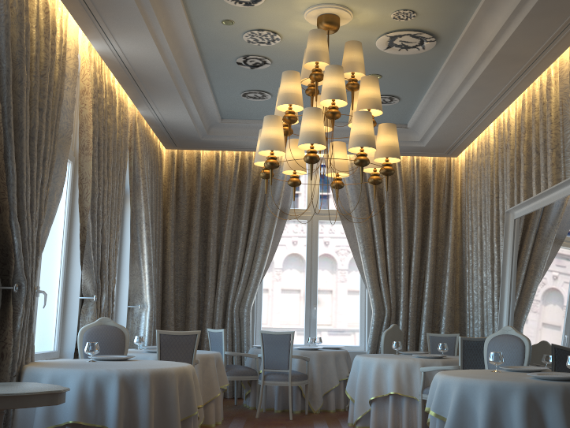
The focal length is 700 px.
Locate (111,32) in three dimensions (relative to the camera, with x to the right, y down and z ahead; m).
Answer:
(-1.75, -1.83, 7.10)

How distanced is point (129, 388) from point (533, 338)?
166 inches

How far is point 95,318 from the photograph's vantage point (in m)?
7.98

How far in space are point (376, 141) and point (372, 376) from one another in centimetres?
294

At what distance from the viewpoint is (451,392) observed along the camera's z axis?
5344 mm

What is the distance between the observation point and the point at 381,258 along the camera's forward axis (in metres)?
11.5

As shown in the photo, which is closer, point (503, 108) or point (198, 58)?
point (198, 58)

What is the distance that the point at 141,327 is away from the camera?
10385mm

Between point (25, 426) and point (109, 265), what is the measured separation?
307 centimetres

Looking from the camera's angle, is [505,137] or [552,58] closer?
[552,58]

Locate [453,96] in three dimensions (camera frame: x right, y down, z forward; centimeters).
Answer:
(216, -150, 887)

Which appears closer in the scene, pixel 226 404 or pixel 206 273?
pixel 226 404

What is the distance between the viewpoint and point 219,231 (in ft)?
38.9

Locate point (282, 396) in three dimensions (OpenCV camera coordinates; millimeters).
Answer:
(-31, 2528, 9699)

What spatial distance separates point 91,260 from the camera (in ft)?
25.8

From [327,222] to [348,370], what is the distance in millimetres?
8855

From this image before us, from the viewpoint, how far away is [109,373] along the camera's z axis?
540 centimetres

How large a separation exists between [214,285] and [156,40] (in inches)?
200

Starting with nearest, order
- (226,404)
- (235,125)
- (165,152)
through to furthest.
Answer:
(226,404)
(235,125)
(165,152)

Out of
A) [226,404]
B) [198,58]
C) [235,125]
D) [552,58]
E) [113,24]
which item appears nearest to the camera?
[113,24]

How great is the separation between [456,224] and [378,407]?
4.49 metres

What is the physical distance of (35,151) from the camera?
235 inches

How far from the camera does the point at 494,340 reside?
682 cm
